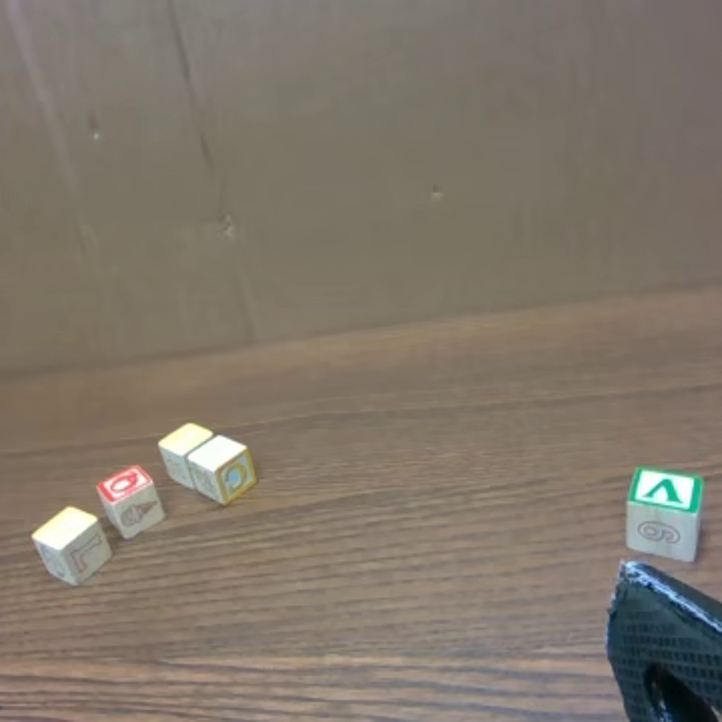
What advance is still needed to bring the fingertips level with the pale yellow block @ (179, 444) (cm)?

around 31.6 centimeters

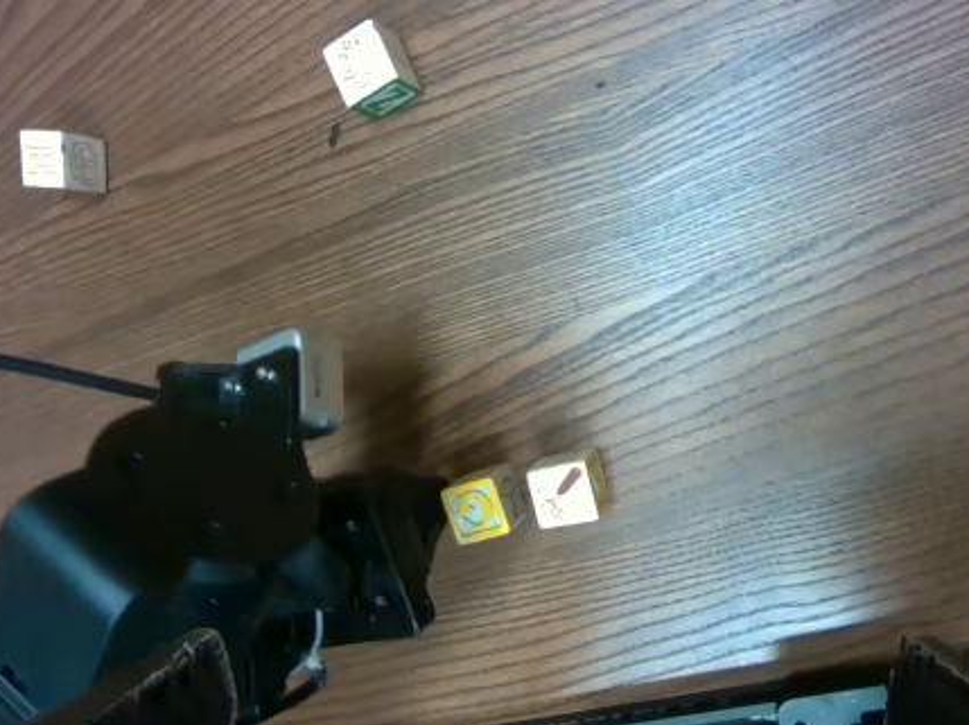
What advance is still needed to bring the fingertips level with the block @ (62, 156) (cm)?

around 34.7 centimeters

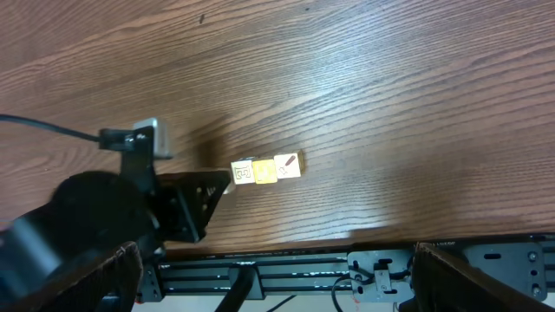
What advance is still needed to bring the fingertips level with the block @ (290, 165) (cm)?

around 24.0 centimeters

